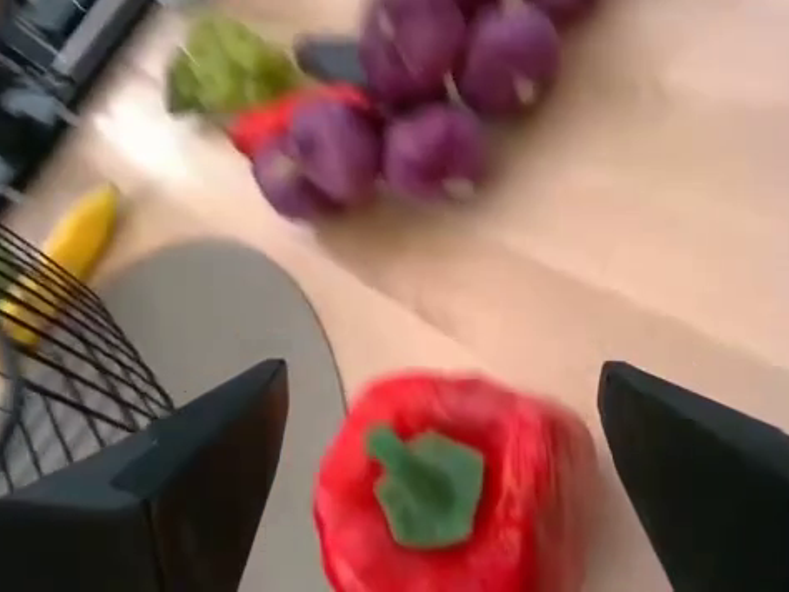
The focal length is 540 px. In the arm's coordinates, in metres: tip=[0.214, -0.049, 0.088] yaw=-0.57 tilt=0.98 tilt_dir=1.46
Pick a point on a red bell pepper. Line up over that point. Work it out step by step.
Red bell pepper: at (448, 476)
Spot straight below the gripper: (519, 420)
Offset right in the picture ≈ -0.017 m
Offset up in the picture ≈ -0.014 m
Picture right, in the arm's axes = (cos(yaw), sin(yaw)) = (cos(-0.57), sin(-0.57)) = (0.842, -0.540)
Picture up, in the arm's axes = (-sin(yaw), cos(yaw)) = (0.540, 0.842)
Move = offset right · picture right + offset up · picture up = -0.017 · (0.842, -0.540) + (-0.014) · (0.540, 0.842) = (-0.022, -0.003) m
Target = tip + move = (0.214, -0.049) + (-0.022, -0.003) = (0.192, -0.052) m
Length of the move = √((-0.022)² + (-0.003)²) = 0.022 m
Already lined up (within 0.02 m)? 0.022 ≥ 0.02, so no
